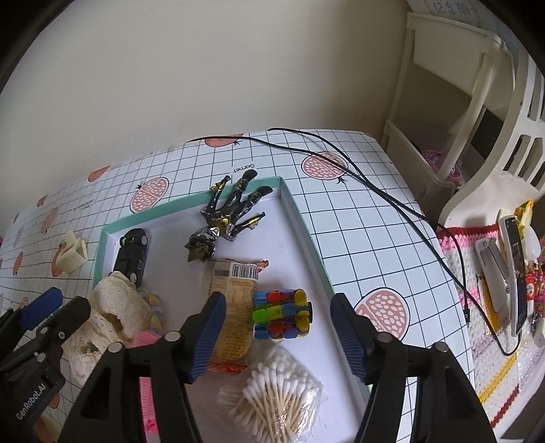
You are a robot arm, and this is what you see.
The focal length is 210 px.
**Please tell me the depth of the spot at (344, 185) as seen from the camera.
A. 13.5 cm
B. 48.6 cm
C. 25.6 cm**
C. 25.6 cm

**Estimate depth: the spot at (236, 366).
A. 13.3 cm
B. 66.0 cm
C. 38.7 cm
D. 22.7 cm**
A. 13.3 cm

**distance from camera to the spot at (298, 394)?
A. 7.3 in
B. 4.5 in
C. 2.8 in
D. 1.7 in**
B. 4.5 in

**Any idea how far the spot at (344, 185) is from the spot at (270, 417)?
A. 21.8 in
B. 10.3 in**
B. 10.3 in

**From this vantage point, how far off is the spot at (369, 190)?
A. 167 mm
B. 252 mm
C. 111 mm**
B. 252 mm

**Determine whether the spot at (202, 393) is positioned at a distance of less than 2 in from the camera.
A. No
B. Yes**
A. No

